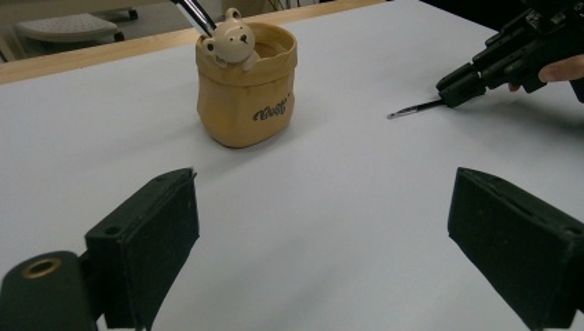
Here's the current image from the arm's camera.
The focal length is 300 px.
Q: depth check: the spot at x=427, y=305 vs the spot at x=174, y=225, which is farther
Reply in plain English.
A: Probably the spot at x=427, y=305.
Q: Is the spot at x=320, y=160 or is the spot at x=123, y=279 the farther one from the camera? Reply in plain English.
A: Farther: the spot at x=320, y=160
Q: Find the depth of the spot at x=540, y=284. Reply in plain English.
A: 2.5 inches, roughly.
Q: Less than 4 inches between the lens and the spot at x=99, y=305? (yes/no)
A: Yes
Q: Give the depth of the spot at x=247, y=97 relative to the camera. Reply in plain English.
A: Close to 8.7 inches.
Q: Compute the norm of the vector from the spot at x=320, y=160 to the spot at x=247, y=97. Reply in plain English.
A: roughly 3.2 inches
Q: I'm wondering how far the spot at x=427, y=305 is from the spot at x=174, y=225. Reply in plain English.
A: I'd say 6.3 inches.
